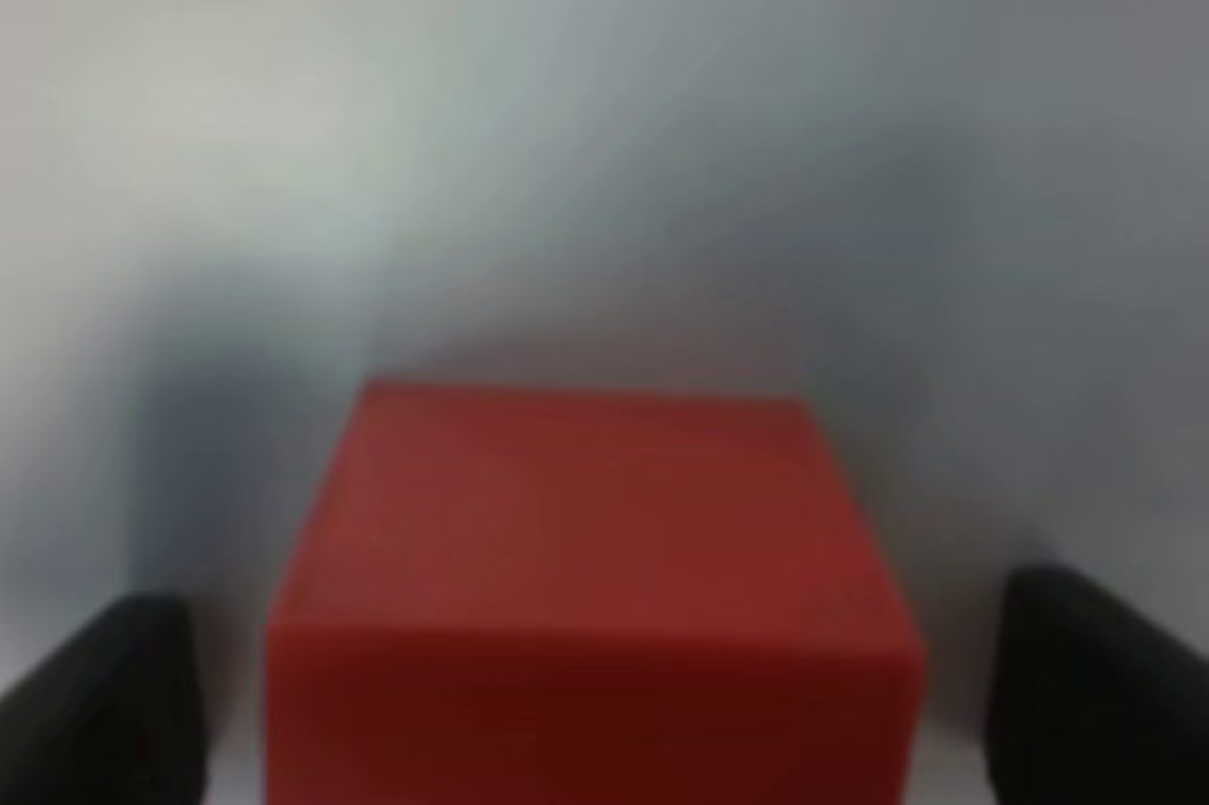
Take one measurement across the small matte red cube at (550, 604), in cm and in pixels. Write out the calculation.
Real size ≈ 4.1 cm
Endpoints: (276, 604), (905, 604)
Apparent size = 905 − 276 = 629 px
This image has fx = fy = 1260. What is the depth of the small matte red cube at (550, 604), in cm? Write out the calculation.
Distance = focal length × real size ÷ apparent size = 1260 × 4.1 ÷ 629 = 8.2 cm
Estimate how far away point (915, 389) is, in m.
0.108
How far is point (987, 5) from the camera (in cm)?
9.8
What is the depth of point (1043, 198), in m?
0.102
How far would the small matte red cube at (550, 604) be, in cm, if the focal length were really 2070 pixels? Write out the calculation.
Distance = focal length × real size ÷ apparent size = 2070 × 4.1 ÷ 629 = 13.5 cm
